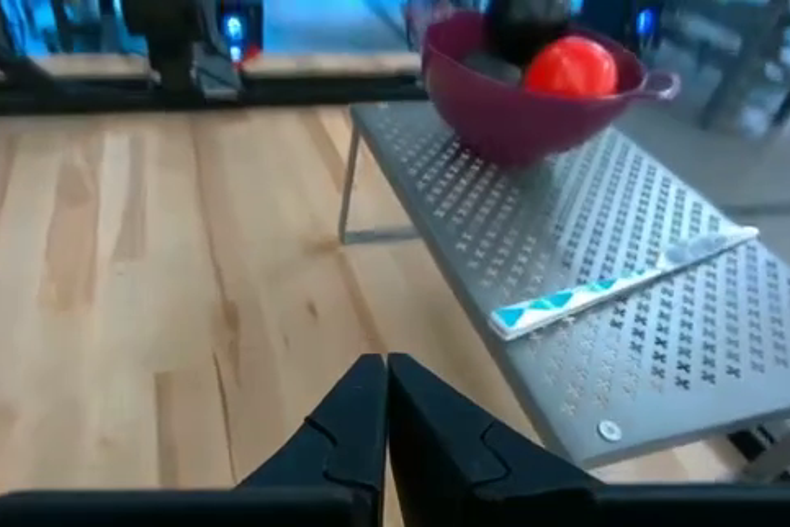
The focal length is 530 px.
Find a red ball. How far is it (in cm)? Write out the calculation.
Position in the image: (570, 66)
Edges: (529, 66), (617, 66)
Span in pixels = 617 - 529 = 88 px
Physical span ≈ 5.3 cm
Depth = focal length * physical span / span in pixels = 530 * 5.3 / 88 = 31.9 cm
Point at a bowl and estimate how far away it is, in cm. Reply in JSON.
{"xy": [520, 118], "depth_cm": 32.8}
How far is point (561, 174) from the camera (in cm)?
39.2
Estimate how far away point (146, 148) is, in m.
0.613
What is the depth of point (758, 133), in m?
3.072
